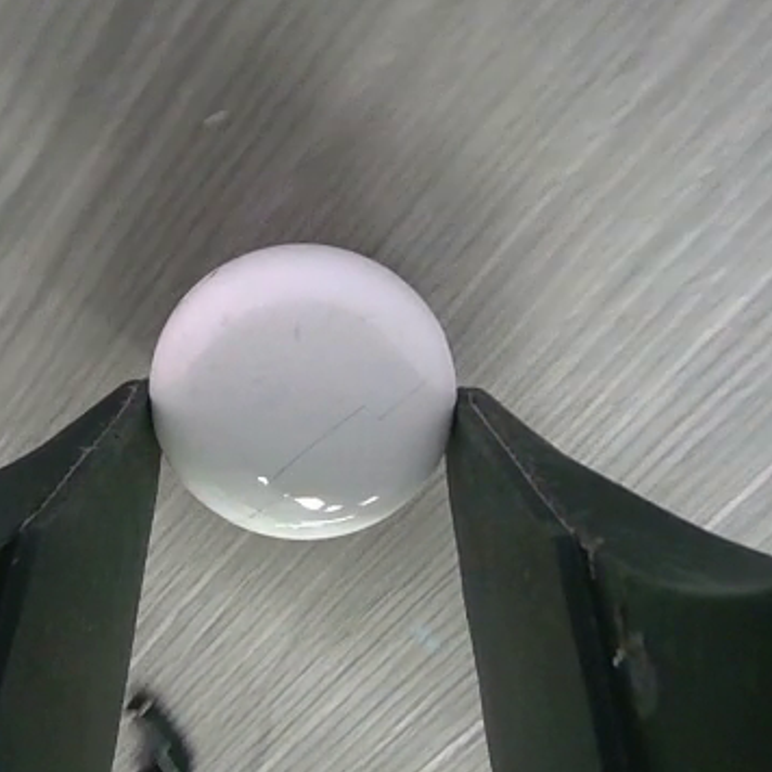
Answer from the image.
(1) What's the z-distance of the black earbud from the camera in centimeters?
Solution: around 18.7 centimeters
(2) Could a parallel gripper set to 6.1 centimeters close around the round white charging case?
Solution: yes
(3) depth of the round white charging case
[centimeters]
Solution: around 13.1 centimeters
